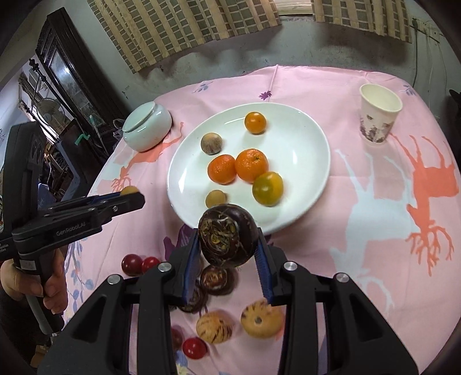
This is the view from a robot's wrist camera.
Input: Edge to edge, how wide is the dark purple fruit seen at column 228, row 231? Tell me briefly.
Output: Around 3.7 centimetres across.
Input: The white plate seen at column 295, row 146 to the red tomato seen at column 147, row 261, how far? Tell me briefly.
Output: Roughly 28.8 centimetres.
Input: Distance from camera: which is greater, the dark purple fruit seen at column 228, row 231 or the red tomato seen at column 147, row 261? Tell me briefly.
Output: Probably the red tomato.
